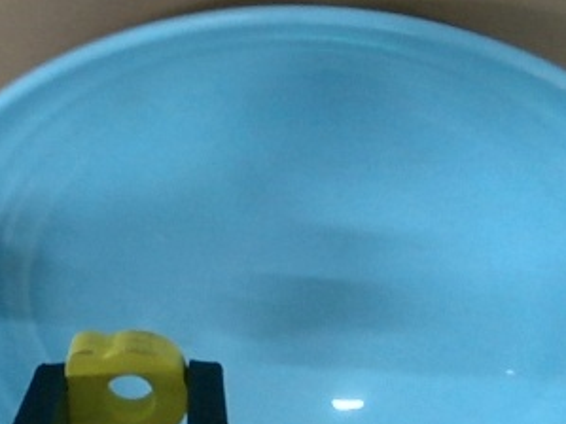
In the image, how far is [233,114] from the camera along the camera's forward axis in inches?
6.25

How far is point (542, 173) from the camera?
0.541 ft

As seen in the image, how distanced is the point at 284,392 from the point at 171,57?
0.334ft

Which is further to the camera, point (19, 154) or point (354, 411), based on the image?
point (354, 411)

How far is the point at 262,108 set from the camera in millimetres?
158

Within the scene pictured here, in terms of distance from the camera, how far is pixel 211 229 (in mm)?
176

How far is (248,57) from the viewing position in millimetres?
150

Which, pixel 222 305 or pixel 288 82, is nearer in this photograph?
pixel 288 82

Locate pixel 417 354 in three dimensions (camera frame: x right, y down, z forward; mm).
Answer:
(33, 36, 198)

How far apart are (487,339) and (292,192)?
6.4 centimetres

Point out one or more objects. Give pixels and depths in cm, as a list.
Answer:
- round blue plate (468,233): 17.6 cm

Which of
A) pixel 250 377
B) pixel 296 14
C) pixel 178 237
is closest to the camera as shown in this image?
pixel 296 14

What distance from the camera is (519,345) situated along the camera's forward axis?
19.5cm

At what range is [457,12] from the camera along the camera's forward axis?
15.1 centimetres

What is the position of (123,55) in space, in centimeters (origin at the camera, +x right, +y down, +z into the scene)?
(-3.1, -3.0, 13.9)

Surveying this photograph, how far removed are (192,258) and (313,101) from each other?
51mm

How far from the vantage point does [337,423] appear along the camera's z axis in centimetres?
21.2

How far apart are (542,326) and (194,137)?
0.097 meters
